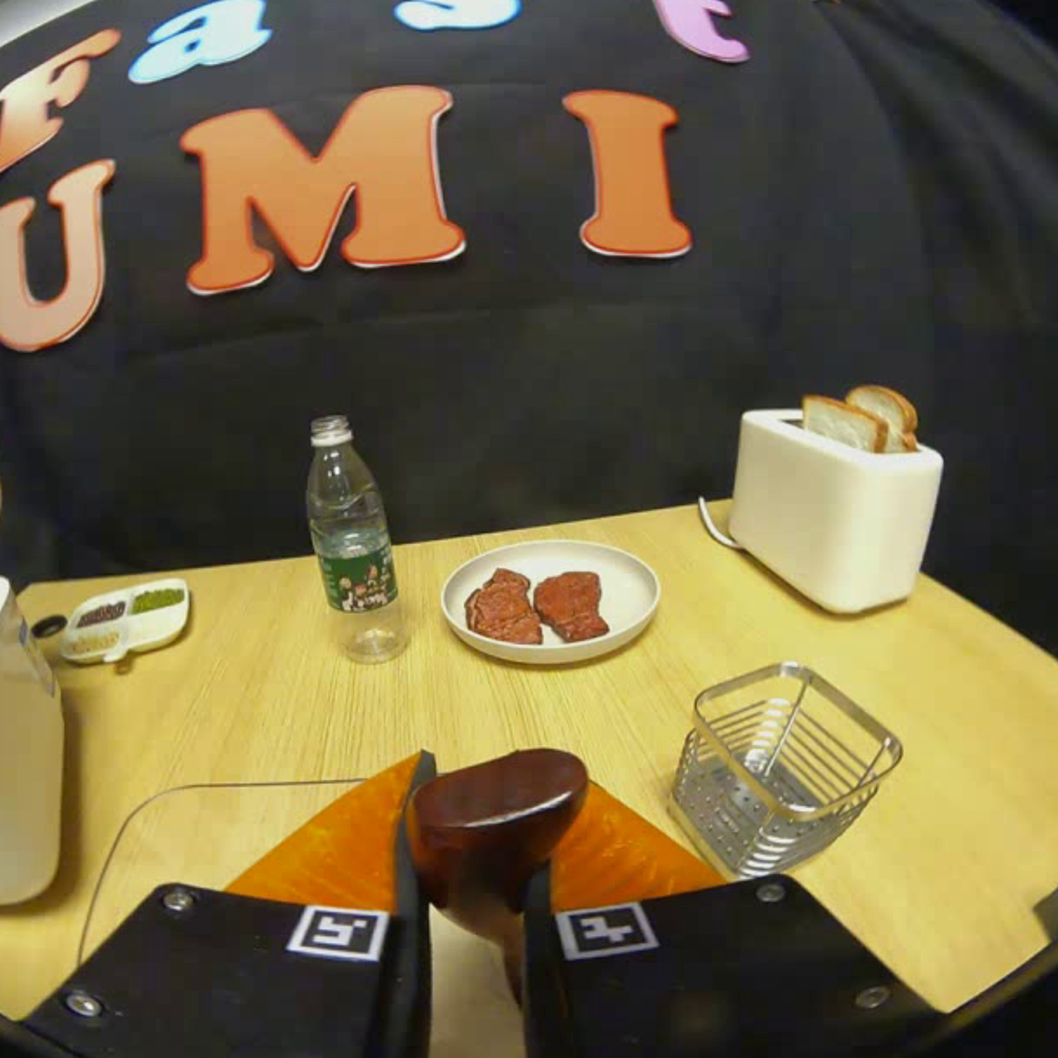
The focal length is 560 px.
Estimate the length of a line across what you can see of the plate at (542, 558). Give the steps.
Physical span ≈ 20.1 cm
Edges: (442, 602), (659, 602)
Span in pixels = 659 - 442 = 217 px
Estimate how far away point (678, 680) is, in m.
0.380
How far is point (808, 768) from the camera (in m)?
0.260
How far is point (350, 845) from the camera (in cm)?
8.6
